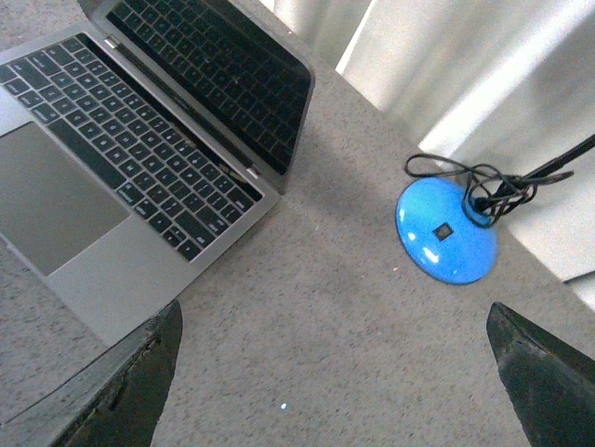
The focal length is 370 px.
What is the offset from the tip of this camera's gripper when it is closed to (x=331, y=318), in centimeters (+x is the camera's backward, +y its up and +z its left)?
(-26.1, -6.6, -2.5)

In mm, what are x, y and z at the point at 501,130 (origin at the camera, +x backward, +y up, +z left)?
(-421, 112, -233)

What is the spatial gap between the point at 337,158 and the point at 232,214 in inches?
6.19

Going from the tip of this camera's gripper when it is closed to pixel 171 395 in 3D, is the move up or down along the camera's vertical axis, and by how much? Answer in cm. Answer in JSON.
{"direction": "down", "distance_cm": 11.2}

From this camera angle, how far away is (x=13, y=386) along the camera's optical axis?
26.8cm

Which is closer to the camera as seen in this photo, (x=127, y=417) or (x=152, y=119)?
(x=127, y=417)

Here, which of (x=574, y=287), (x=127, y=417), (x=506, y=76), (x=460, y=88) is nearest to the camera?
(x=127, y=417)

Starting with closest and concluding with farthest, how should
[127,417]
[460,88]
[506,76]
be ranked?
[127,417] < [506,76] < [460,88]

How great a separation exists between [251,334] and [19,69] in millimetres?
345

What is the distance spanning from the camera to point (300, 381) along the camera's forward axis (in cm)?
33.0

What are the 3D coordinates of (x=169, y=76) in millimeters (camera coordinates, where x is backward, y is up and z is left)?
(-389, 160, 136)

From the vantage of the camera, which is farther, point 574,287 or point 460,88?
point 574,287

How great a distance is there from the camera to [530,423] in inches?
3.30

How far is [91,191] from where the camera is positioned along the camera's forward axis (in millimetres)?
334

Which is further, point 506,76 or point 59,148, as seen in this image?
point 506,76

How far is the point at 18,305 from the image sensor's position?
0.946ft

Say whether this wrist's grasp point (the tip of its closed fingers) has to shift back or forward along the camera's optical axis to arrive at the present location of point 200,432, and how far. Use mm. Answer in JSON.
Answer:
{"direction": "forward", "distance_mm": 191}

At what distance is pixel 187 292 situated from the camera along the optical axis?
1.086ft

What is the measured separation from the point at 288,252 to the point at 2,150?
0.903 feet

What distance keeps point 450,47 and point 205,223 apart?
0.348 metres

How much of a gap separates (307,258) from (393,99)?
0.265 meters

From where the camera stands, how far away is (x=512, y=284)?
0.449 m

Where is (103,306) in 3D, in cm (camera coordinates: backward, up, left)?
(-29.9, -6.4, 15.8)

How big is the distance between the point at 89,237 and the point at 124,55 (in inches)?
8.55

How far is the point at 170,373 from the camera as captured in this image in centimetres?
9.1

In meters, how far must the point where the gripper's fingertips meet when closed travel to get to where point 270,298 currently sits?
0.257

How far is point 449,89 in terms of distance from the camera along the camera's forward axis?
18.26 inches
